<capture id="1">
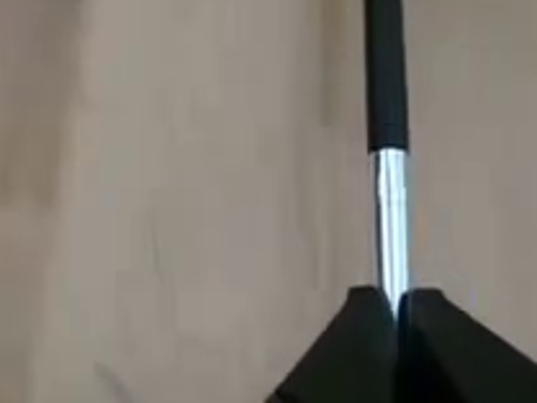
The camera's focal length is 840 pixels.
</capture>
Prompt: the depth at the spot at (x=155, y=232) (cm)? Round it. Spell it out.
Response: Fourteen centimetres

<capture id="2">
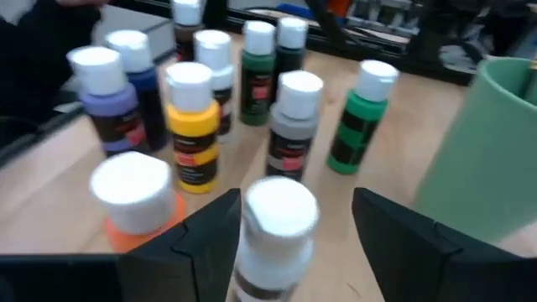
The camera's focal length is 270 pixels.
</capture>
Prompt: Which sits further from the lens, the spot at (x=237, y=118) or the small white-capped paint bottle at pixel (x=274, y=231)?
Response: The spot at (x=237, y=118)

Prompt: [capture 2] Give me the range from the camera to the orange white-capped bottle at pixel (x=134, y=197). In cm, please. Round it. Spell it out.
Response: Ten centimetres

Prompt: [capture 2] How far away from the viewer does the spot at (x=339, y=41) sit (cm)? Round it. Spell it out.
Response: Forty-four centimetres

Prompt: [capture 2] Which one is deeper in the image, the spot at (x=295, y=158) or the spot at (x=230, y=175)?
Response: The spot at (x=230, y=175)

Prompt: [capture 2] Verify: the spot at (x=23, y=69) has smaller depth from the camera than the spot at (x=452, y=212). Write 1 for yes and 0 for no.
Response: 0

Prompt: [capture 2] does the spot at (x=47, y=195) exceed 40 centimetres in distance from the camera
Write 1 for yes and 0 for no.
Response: 0

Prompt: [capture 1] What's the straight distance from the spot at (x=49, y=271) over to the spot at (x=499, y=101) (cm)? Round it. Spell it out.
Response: Nine centimetres

